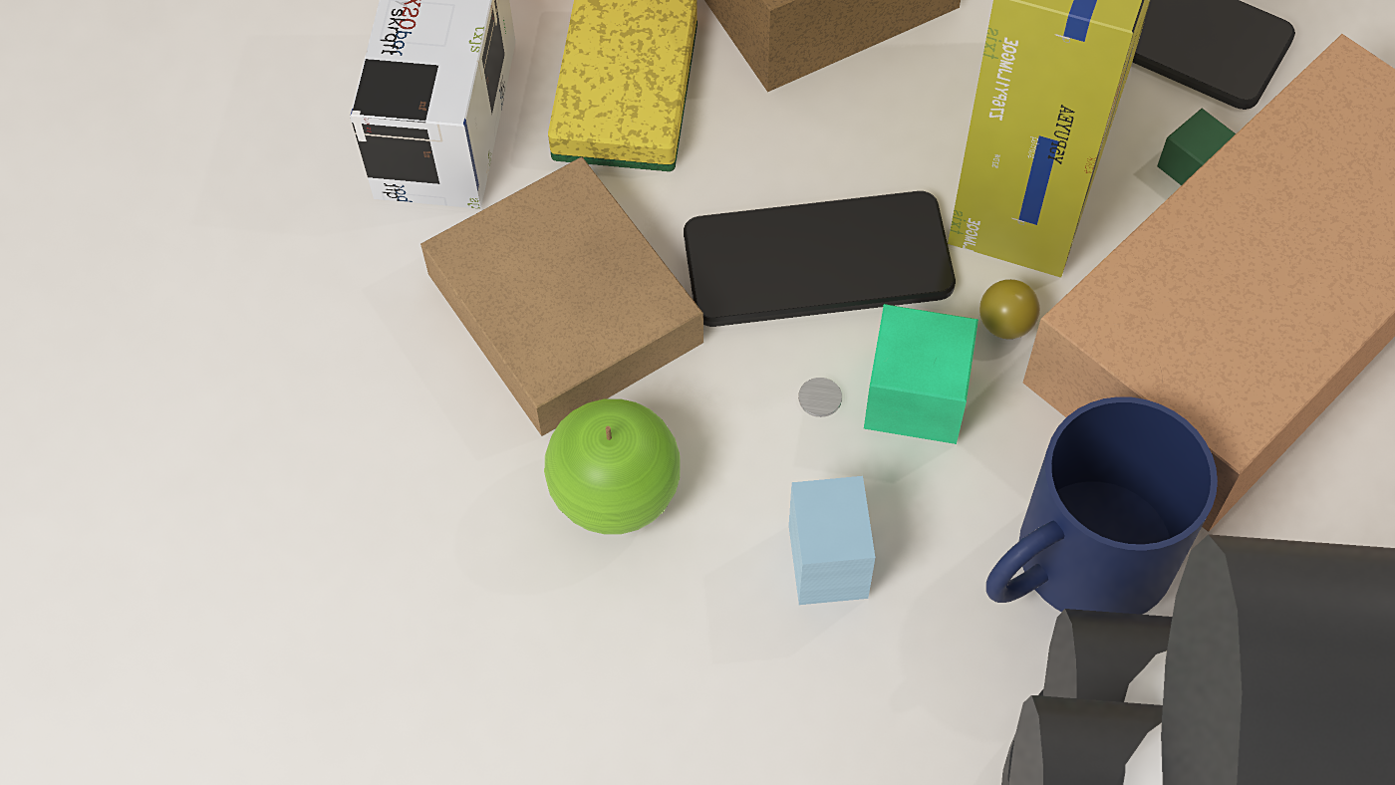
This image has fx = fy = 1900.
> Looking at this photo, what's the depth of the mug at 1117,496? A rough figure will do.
977 mm
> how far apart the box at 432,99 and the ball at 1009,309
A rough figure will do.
325 mm
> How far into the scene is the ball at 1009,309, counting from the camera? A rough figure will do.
1002 mm
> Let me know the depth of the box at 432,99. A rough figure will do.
1011 mm
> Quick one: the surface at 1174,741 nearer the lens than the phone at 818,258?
yes
